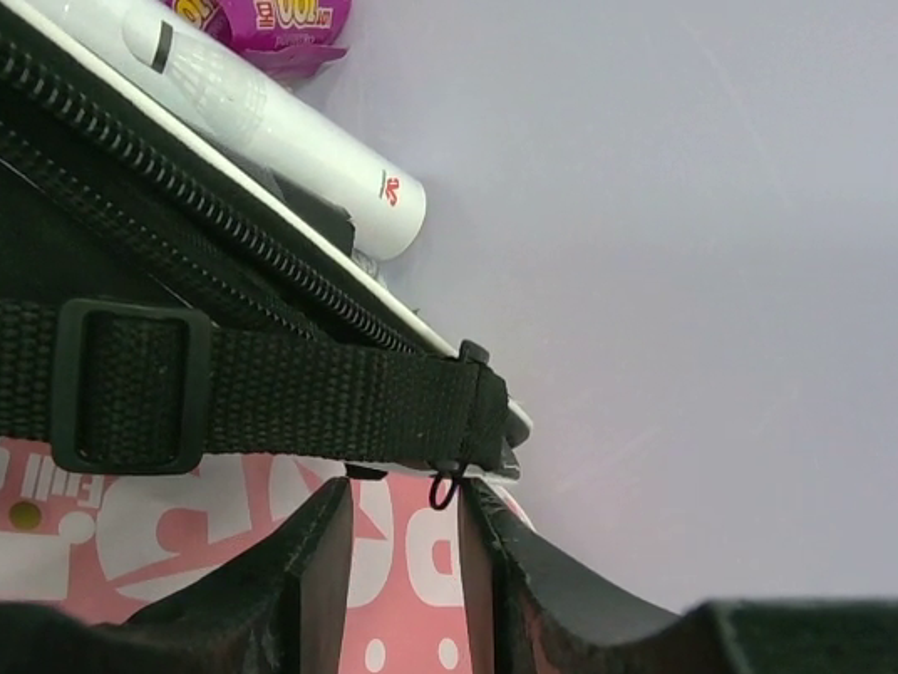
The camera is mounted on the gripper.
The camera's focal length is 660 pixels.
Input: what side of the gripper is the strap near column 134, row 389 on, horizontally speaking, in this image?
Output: Left.
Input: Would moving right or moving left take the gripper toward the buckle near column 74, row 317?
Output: Left.
